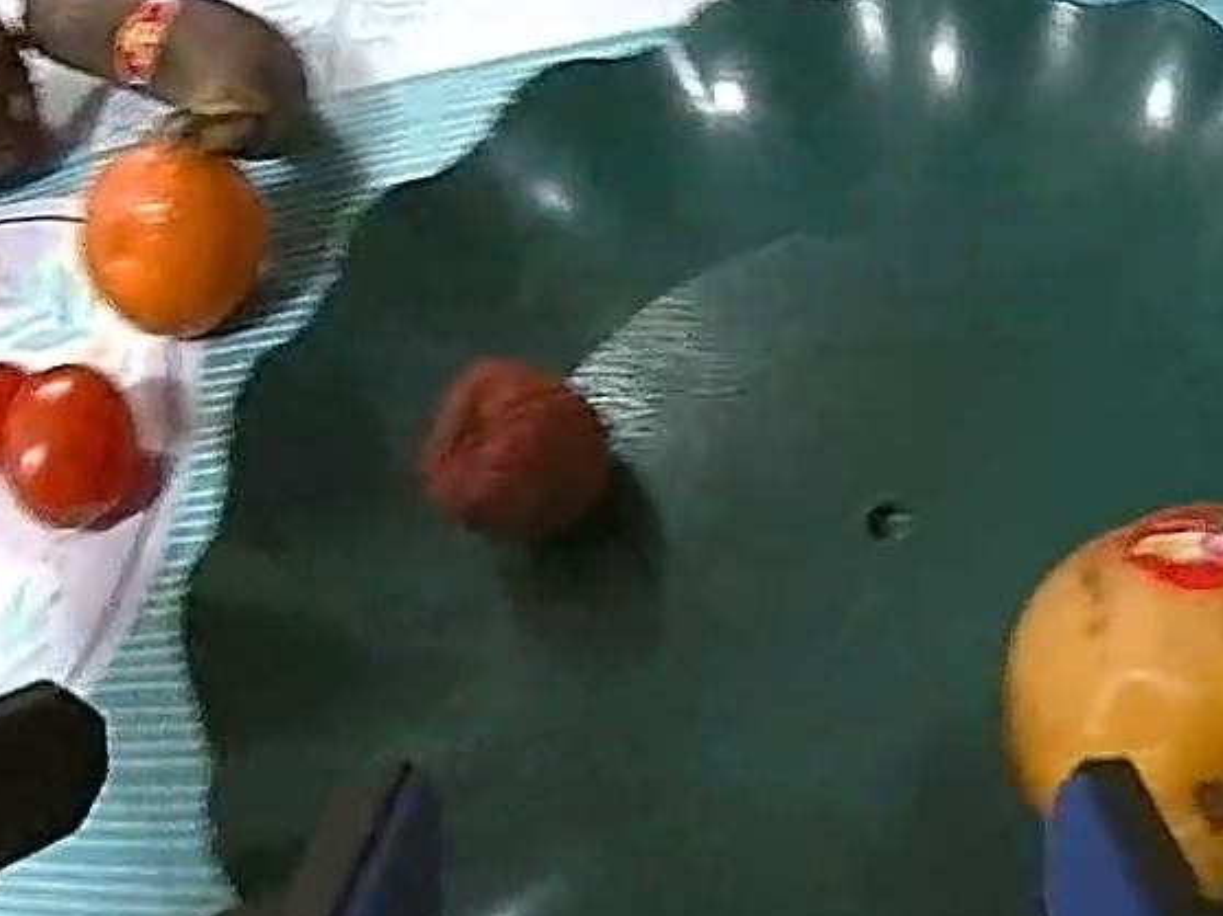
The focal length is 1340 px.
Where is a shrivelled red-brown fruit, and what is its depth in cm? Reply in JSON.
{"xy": [511, 456], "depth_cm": 22.1}
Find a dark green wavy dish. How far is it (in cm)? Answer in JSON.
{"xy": [936, 279], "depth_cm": 25.4}
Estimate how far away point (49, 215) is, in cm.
33.8
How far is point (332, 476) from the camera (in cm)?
24.5
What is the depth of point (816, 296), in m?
0.26
